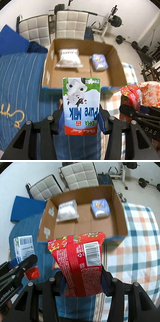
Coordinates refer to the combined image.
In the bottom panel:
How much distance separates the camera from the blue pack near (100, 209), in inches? 12.8 inches
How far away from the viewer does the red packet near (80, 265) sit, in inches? 3.3 inches
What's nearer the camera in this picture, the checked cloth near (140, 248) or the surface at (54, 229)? The checked cloth near (140, 248)
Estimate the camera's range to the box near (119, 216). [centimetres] 25.6 centimetres
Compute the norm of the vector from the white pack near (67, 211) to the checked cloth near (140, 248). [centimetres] 38.4 centimetres
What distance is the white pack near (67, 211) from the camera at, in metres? 0.348 metres
